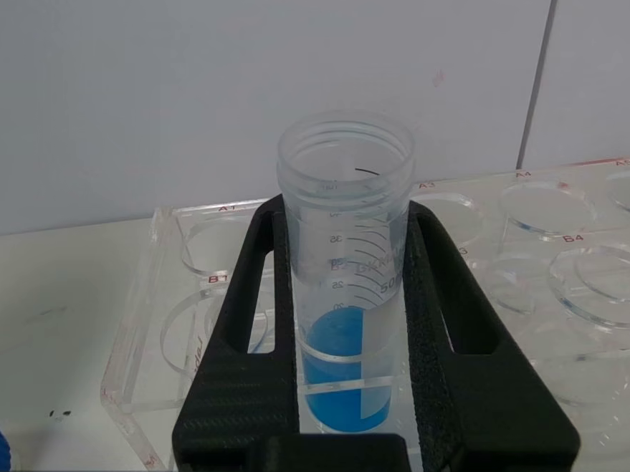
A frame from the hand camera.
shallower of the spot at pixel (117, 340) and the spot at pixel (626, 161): The spot at pixel (117, 340)
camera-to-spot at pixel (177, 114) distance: 0.257 metres
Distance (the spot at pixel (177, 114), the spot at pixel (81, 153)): 0.069 metres
